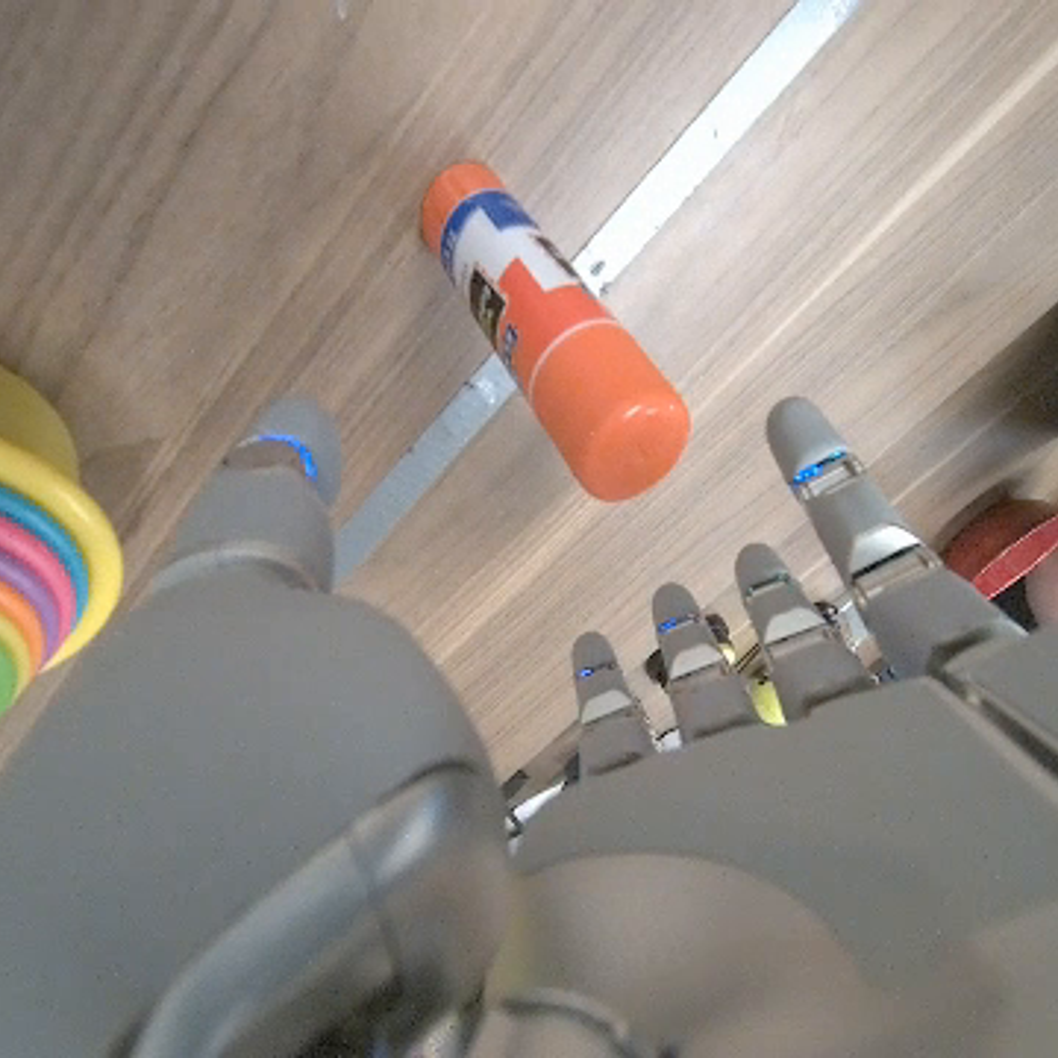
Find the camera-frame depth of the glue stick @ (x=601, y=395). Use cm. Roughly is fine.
13
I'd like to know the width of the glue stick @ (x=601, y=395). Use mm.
24
